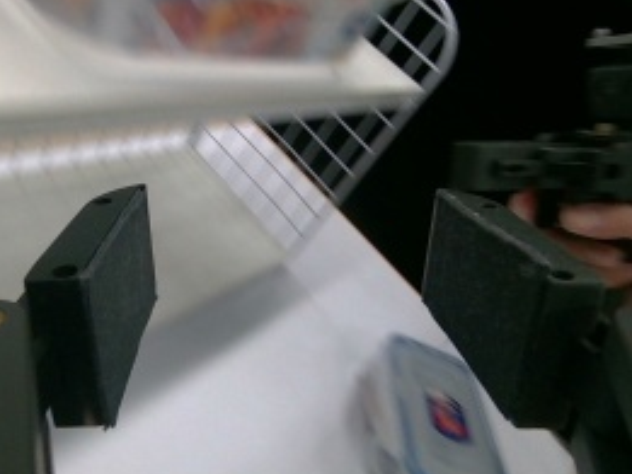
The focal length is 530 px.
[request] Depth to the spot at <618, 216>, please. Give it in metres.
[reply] 0.284
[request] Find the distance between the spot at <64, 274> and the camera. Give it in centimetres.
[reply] 7.4
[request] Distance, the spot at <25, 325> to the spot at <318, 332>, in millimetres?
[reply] 401
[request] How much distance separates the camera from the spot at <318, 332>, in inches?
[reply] 18.1
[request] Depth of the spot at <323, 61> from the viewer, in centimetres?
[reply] 27.8
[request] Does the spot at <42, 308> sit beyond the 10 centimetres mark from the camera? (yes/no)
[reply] No
